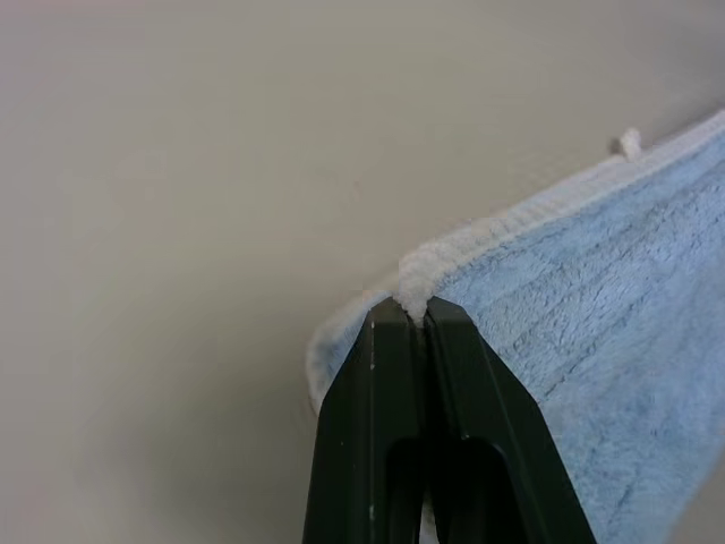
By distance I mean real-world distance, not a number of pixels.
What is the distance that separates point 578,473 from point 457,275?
55 millimetres

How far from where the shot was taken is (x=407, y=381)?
0.066 metres

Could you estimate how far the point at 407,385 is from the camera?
0.215 ft

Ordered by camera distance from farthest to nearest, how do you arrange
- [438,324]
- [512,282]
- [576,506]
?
1. [512,282]
2. [438,324]
3. [576,506]

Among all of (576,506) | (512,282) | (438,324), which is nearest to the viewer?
(576,506)

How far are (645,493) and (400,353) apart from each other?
0.083m

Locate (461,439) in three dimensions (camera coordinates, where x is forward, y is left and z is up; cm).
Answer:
(6.0, -1.3, -2.2)

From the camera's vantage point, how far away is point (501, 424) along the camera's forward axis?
2.42 inches

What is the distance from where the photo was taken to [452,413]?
62 millimetres

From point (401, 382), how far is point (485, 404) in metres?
0.012

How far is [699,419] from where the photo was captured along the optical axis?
120mm

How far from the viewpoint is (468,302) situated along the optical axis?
0.105m

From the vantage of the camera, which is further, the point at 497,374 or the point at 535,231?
the point at 535,231

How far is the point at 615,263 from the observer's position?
0.128 meters

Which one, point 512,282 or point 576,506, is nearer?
point 576,506

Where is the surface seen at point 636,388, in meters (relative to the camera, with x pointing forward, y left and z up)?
(0.118, -0.073, -0.031)

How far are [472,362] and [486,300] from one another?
1.64 inches

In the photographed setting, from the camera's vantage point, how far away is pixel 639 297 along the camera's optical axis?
128 millimetres

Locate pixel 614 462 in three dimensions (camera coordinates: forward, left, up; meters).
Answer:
(0.108, -0.062, -0.046)

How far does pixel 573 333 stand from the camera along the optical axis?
0.116 m

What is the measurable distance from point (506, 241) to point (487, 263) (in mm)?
10

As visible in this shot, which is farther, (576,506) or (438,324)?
(438,324)

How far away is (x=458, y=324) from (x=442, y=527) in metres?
0.032
